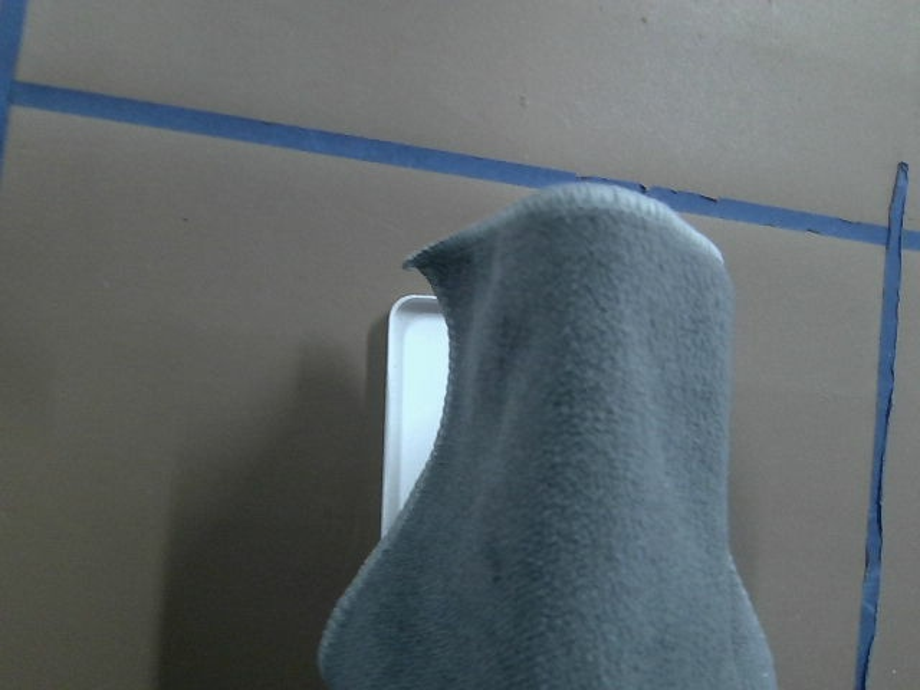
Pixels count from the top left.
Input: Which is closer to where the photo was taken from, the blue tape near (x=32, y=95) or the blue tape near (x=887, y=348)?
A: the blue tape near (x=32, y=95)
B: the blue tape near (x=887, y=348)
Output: A
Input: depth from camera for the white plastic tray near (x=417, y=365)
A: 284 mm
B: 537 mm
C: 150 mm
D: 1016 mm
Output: A
